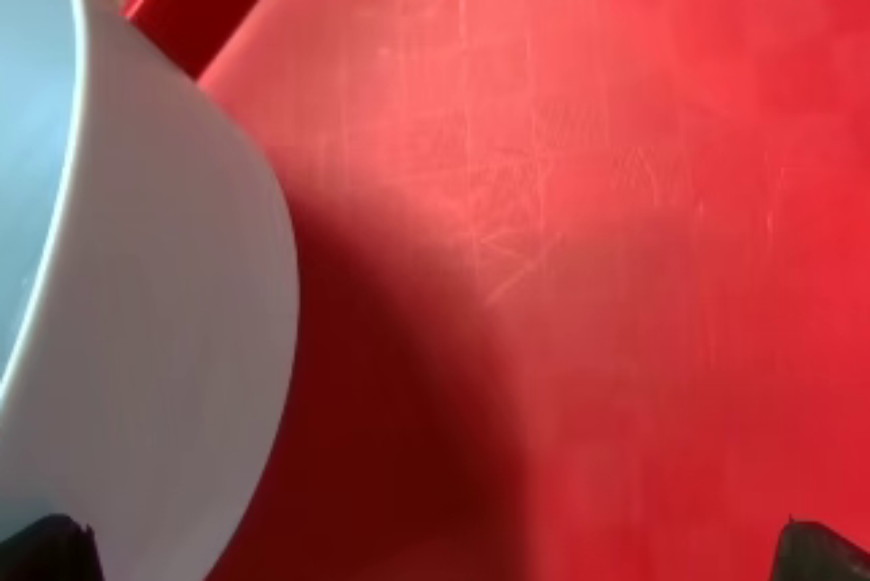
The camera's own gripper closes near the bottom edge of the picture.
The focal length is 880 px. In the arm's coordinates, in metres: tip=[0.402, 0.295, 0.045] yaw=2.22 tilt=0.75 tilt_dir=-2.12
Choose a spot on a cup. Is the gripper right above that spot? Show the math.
Cup: at (104, 266)
Spot straight below the gripper: (532, 535)
Gap right in the picture ~ -0.033 m
Gap up in the picture ~ 0.031 m
Picture right, in the arm's axes = (cos(yaw), sin(yaw)) = (cos(2.22), sin(2.22)) = (-0.605, 0.797)
Picture up, in the arm's axes = (-sin(yaw), cos(yaw)) = (-0.797, -0.605)
Move = gap right * picture right + gap up * picture up = -0.033 * (-0.605, 0.797) + 0.031 * (-0.797, -0.605) = (-0.005, -0.045) m
Target = tip + move = (0.402, 0.295) + (-0.005, -0.045) = (0.397, 0.250) m
Distance to move = sqrt((-0.005)**2 + (-0.045)**2) = 0.045 m
Lined up (within 0.02 m)? 0.045 >= 0.02, so no
